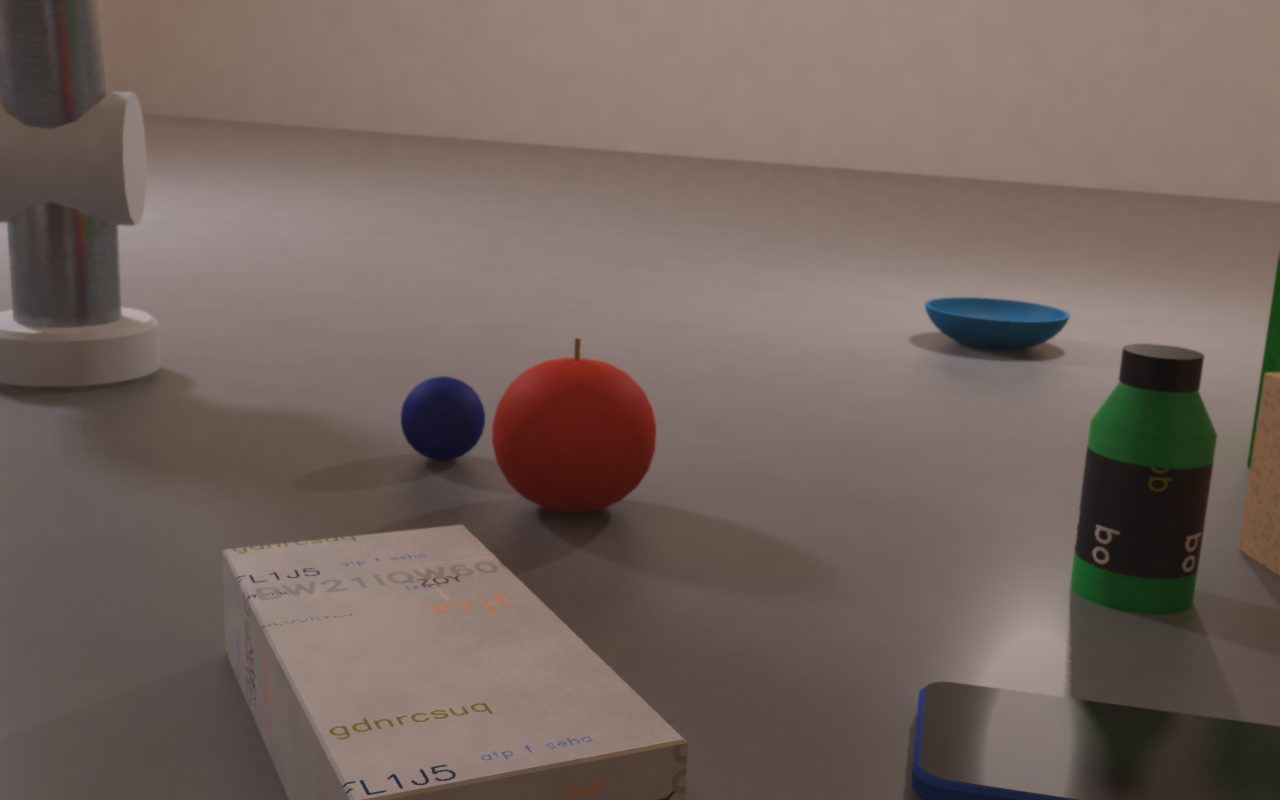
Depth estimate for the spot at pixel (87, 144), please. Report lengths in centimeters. Approx. 79.4 cm
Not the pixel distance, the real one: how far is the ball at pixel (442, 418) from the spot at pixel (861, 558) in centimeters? Approx. 22.2 cm
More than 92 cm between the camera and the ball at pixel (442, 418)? No
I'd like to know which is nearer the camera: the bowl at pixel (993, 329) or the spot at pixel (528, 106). The bowl at pixel (993, 329)
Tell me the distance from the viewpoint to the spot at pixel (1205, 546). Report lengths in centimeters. Approx. 62.6 cm
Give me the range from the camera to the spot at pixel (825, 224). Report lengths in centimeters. Approx. 194.1 cm
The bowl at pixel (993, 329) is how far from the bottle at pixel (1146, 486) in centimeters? Approx. 52.1 cm
